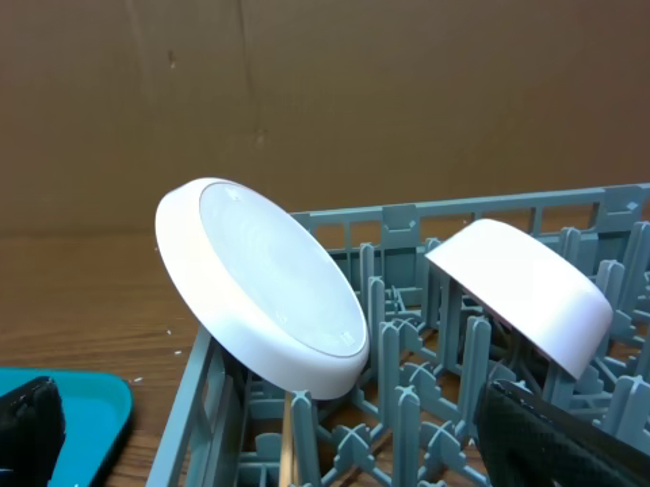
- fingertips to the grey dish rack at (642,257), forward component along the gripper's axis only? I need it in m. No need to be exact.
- Still 0.23 meters.
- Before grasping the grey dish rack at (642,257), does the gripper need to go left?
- no
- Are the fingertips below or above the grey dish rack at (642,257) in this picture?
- The fingertips appear below the grey dish rack at (642,257) in the picture.
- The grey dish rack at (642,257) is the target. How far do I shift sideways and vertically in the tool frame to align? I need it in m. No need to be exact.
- It's 0.28 meters to the right and 0.08 meters down in the gripper's frame.
